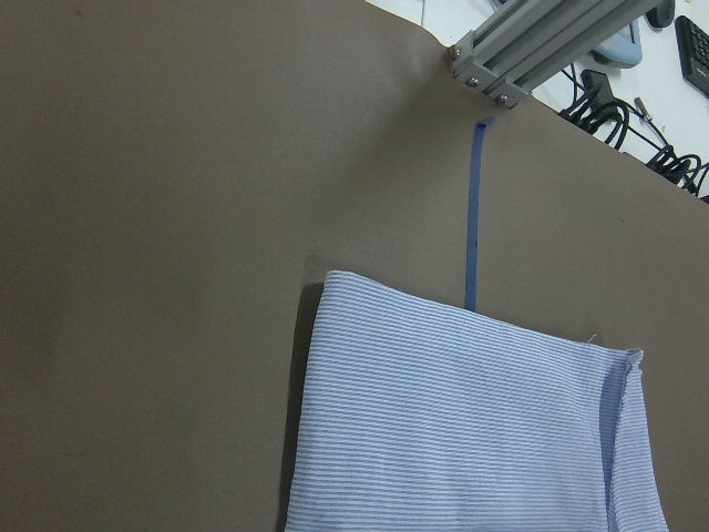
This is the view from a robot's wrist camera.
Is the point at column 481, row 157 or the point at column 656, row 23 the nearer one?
The point at column 481, row 157.
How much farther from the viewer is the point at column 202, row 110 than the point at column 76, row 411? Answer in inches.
2.8 inches.
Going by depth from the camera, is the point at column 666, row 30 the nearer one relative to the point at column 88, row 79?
Nope.
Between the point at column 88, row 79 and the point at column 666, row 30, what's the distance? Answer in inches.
40.4 inches.
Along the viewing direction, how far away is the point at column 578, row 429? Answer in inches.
15.0 inches.
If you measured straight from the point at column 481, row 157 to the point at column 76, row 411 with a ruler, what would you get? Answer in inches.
12.7 inches.
